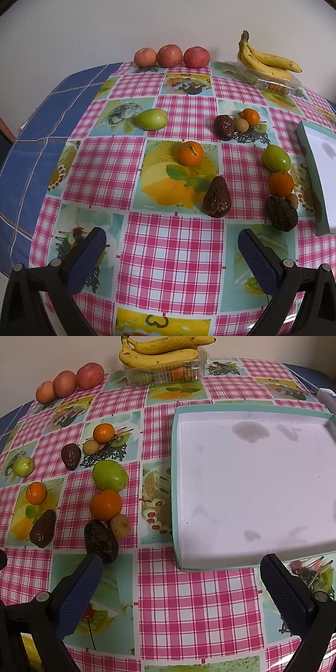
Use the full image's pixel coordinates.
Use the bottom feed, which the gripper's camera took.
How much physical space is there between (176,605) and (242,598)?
2.50 inches

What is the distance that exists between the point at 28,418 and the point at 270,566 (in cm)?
61.0

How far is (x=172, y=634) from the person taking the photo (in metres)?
0.157

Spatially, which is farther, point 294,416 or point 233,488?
point 294,416

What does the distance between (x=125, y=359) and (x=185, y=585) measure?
0.402m

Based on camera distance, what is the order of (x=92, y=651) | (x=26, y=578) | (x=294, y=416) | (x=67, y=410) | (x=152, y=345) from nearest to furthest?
(x=92, y=651) → (x=26, y=578) → (x=294, y=416) → (x=152, y=345) → (x=67, y=410)

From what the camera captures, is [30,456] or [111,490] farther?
[30,456]

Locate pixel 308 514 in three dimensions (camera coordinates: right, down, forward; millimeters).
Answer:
(165, 13, 188)

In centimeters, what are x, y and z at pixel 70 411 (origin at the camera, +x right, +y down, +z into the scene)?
(-21.8, -20.1, 36.0)

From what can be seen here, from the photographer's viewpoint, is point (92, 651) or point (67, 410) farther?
point (67, 410)

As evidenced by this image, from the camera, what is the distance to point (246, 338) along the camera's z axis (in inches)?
13.58

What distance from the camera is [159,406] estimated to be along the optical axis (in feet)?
1.011

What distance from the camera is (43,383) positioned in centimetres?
39.4

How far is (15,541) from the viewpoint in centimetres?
23.2

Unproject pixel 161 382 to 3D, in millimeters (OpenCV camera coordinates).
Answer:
(-17, -253, 353)

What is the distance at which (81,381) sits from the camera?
0.382 m

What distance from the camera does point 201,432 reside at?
266 millimetres

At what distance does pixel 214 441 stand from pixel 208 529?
0.127 metres

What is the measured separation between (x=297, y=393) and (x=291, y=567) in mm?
348

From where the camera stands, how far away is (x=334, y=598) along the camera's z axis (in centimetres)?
13.6

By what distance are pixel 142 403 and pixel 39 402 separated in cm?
36.4

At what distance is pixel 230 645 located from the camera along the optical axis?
14.2cm

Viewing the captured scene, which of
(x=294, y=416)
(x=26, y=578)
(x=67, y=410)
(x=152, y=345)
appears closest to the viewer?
(x=26, y=578)
